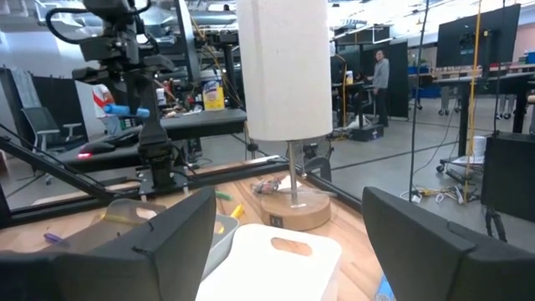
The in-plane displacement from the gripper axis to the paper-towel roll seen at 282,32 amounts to 15 mm to the right and 82 mm up.
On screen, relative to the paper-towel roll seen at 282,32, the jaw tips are lower.
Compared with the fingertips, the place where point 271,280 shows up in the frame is lower.
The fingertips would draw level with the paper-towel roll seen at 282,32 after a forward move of 330 mm.
